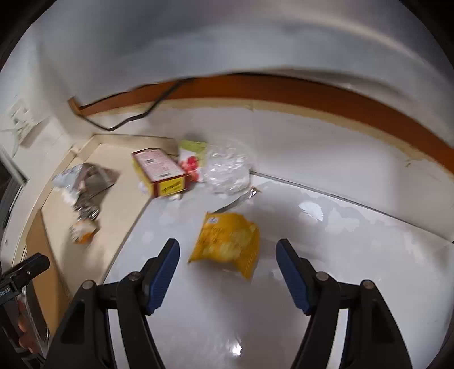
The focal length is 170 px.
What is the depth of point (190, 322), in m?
0.158
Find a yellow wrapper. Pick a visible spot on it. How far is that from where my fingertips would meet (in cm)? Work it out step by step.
Where the fingertips would meet: at (229, 242), depth ~ 12.9 cm
Yellow wrapper: at (227, 238), depth ~ 16.7 cm
Forward = object depth - fingertip depth = 16.7 - 12.9 = 3.8 cm
Right of the fingertips ~ -0.1 cm
Down from the fingertips ~ 0.7 cm
Straight-line distance = sqrt(forward**2 + right**2 + down**2) = sqrt(3.8**2 + (-0.1)**2 + 0.7**2) = 3.9 cm
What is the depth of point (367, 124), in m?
0.110
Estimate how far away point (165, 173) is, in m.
0.229
